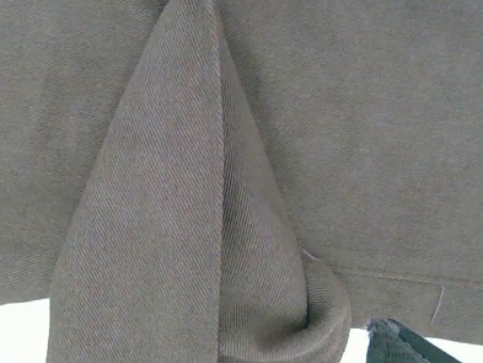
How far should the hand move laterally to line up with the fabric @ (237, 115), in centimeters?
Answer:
right: 2.8 cm
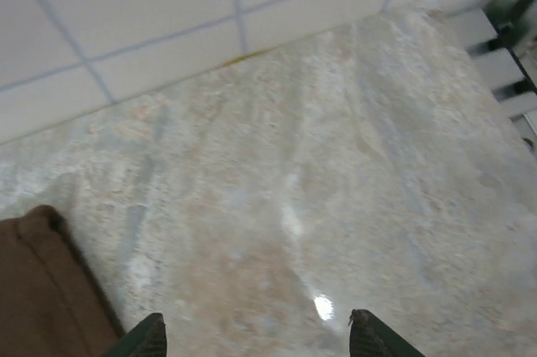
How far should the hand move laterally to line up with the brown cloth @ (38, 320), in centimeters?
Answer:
left: 9.9 cm
